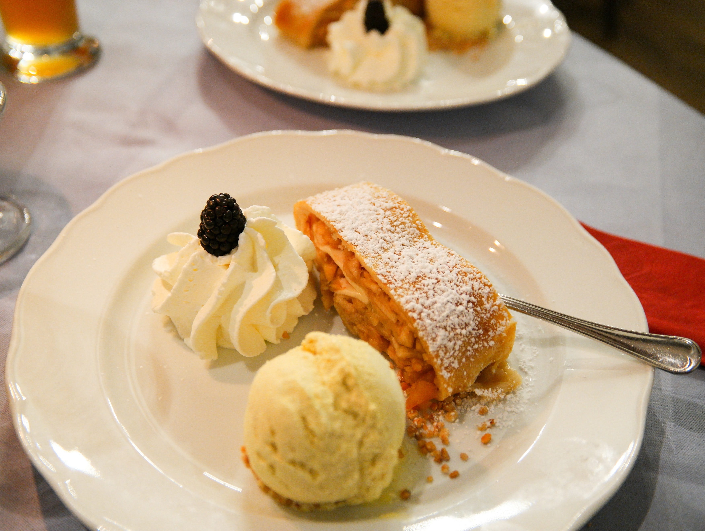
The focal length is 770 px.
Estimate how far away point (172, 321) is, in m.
0.288
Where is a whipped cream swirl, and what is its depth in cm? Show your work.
Position in the image: (237, 286)
Edge pixels: (157, 312), (312, 261)
Size in the image = sqrt((312 - 157)**2 + (312 - 261)**2) = 163 px
True size ~ 6.0 cm
Depth = focal length * true size / size in the image = 770 * 6.0 / 163 = 28.3 cm
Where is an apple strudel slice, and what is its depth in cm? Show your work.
Position in the image: (408, 294)
Edge pixels: (317, 195), (503, 394)
Size in the image = sqrt((503 - 317)**2 + (394 - 195)**2) = 272 px
True size ~ 9.8 cm
Depth = focal length * true size / size in the image = 770 * 9.8 / 272 = 27.7 cm
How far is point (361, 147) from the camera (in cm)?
34.3
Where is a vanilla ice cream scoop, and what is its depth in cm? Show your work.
Position in the image: (325, 422)
Edge pixels: (305, 508), (340, 336)
Size in the image = sqrt((340 - 305)**2 + (508 - 336)**2) = 176 px
True size ~ 5.3 cm
Depth = focal length * true size / size in the image = 770 * 5.3 / 176 = 23.2 cm
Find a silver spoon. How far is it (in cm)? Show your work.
Position in the image: (622, 339)
Edge pixels: (500, 295), (699, 361)
Size in the image = sqrt((699 - 500)**2 + (361 - 295)**2) = 210 px
True size ~ 7.3 cm
Depth = focal length * true size / size in the image = 770 * 7.3 / 210 = 26.8 cm
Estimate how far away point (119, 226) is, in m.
0.306
